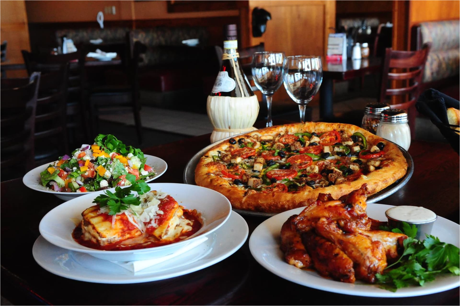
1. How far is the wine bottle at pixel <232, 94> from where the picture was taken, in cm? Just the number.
155.5
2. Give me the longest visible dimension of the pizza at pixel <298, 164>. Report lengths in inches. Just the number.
16.1
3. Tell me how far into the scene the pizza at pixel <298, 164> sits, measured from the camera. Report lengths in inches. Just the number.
54.0
